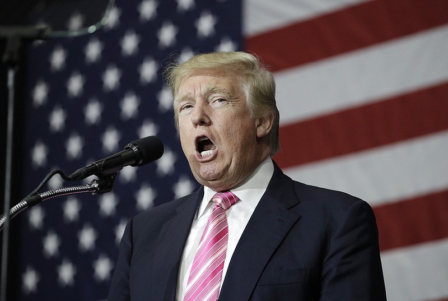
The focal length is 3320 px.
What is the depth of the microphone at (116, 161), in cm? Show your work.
Opposite edges: (68, 177), (162, 143)
Physical span parallel to the image plane ~ 16.9 cm
Apparent span = sqrt((162 - 68)**2 + (177 - 143)**2) = 100 px
Depth = focal length * physical span / apparent span = 3320 * 16.9 / 100 = 561.1 cm
